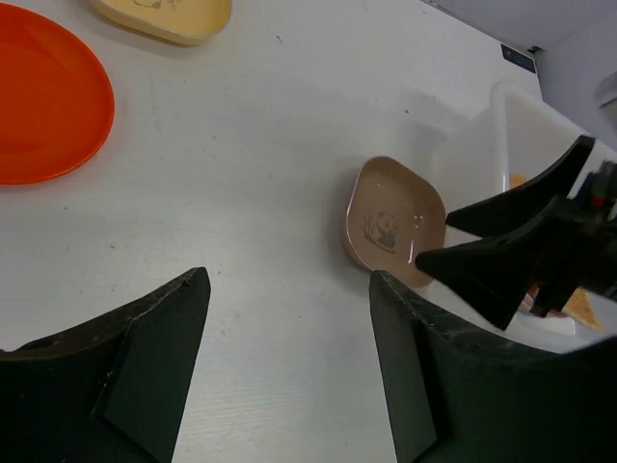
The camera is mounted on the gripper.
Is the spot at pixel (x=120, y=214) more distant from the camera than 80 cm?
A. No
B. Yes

A. No

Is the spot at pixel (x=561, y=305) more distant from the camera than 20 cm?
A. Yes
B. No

A. Yes

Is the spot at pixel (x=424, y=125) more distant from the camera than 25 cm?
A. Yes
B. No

A. Yes

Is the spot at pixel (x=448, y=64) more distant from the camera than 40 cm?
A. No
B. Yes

B. Yes

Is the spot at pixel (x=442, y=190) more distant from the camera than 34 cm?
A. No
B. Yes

B. Yes

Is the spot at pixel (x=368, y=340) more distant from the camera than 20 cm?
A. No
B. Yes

B. Yes

